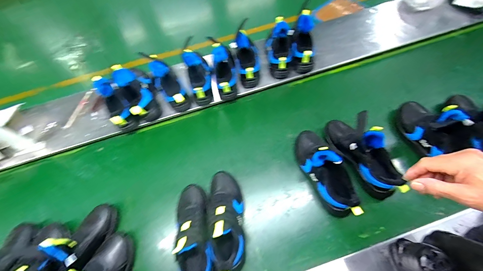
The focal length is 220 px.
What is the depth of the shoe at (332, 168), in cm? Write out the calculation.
Edges: (303, 130), (357, 216)
Actual size across the view ≈ 27.8 cm
Size in pixels = √((357 - 303)² + (216 - 130)²) = 102 px
Distance from the camera = focal length · actual size / size in pixels = 220 · 27.8 / 102 = 60.0 cm
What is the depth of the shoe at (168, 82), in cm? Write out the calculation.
Edges: (142, 52), (179, 112)
Actual size across the view ≈ 25.1 cm
Size in pixels = √((179 - 142)² + (112 - 52)²) = 70 px
Distance from the camera = focal length · actual size / size in pixels = 220 · 25.1 / 70 = 78.9 cm
